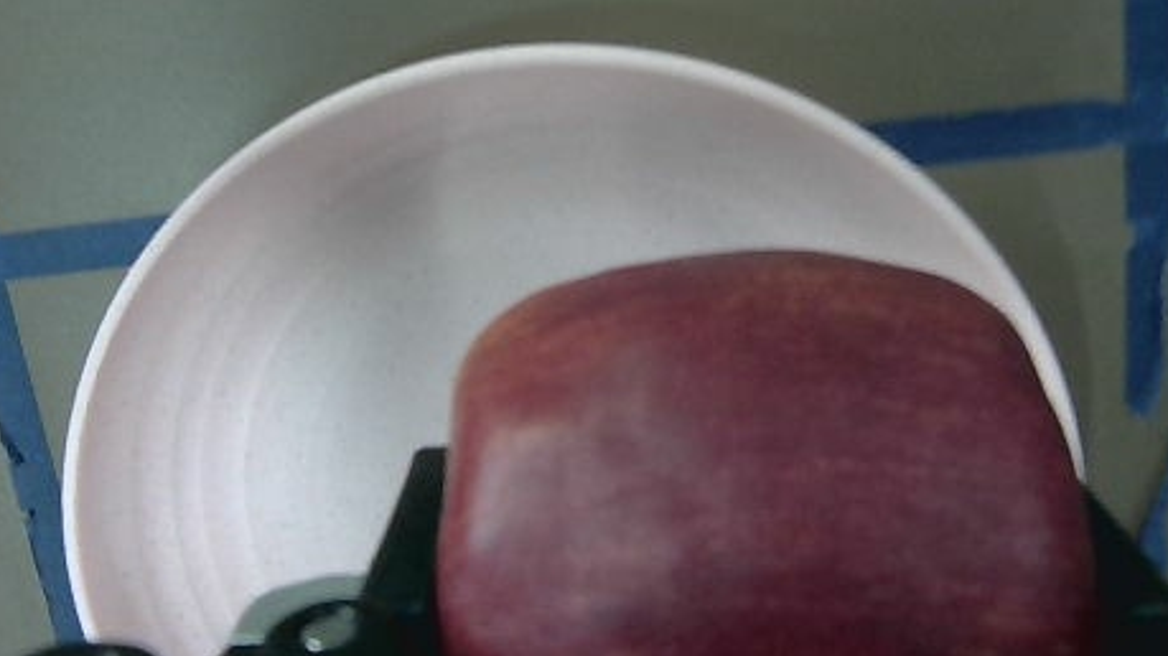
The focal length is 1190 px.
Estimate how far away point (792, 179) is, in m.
0.223
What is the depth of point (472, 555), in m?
0.117
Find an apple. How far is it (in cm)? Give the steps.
Position in the image: (769, 563)
Endpoints: (441, 540), (1087, 540)
Size in pixels = 1087 - 441 = 646 px
True size ~ 6.5 cm
Depth = focal length * true size / size in pixels = 1190 * 6.5 / 646 = 12.0 cm
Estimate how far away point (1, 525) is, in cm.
26.1
